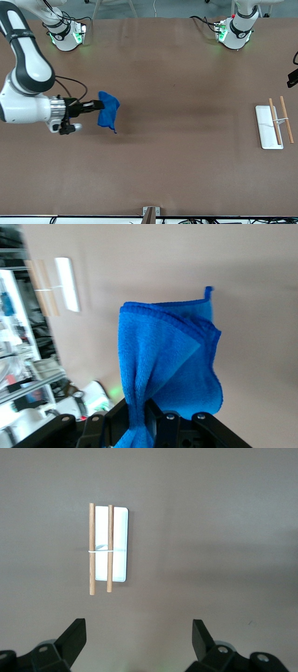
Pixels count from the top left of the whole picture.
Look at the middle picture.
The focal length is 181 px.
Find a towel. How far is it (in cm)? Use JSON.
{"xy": [167, 364], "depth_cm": 13.4}
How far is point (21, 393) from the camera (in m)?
1.31
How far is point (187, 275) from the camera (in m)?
0.40
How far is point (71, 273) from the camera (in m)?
0.77
